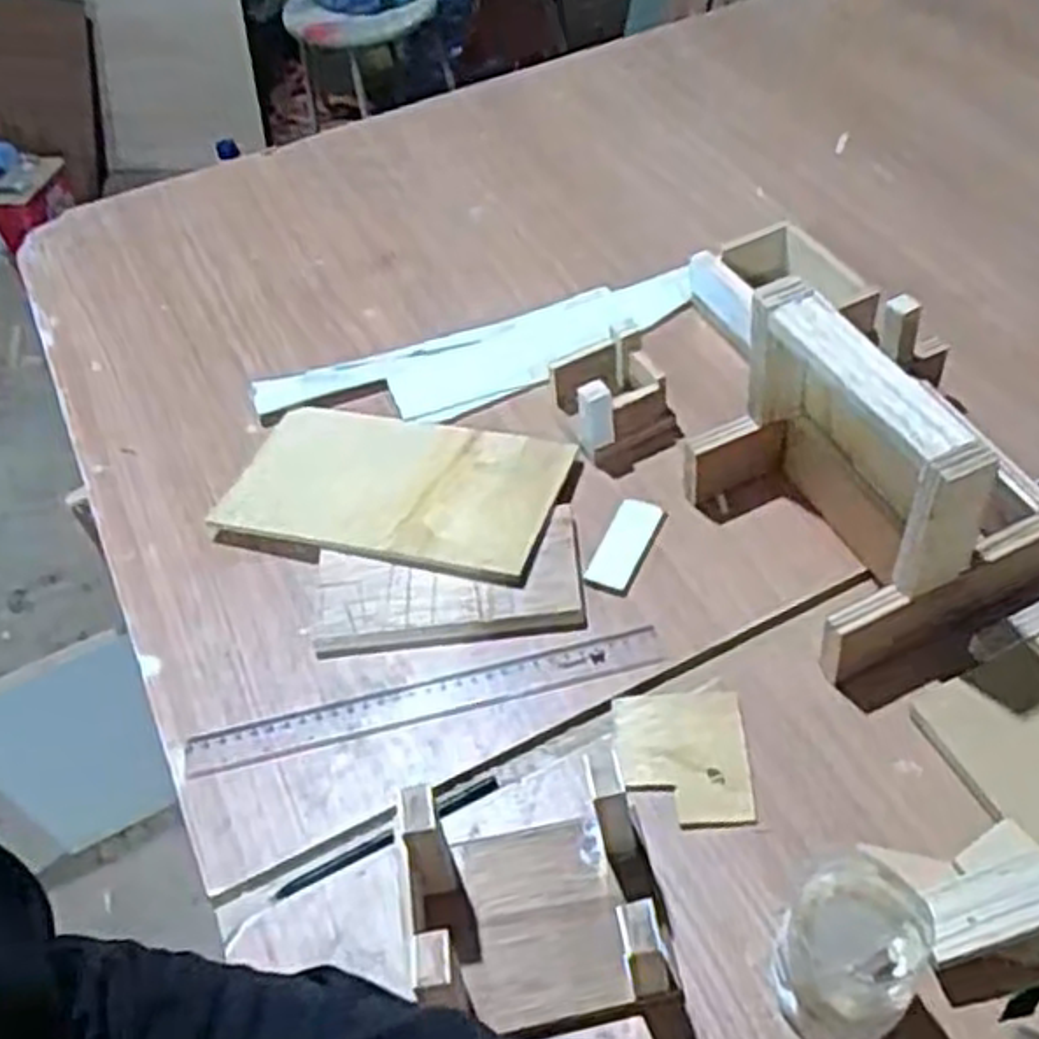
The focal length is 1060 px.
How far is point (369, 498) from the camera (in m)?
0.771
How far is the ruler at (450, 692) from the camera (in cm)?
66.9
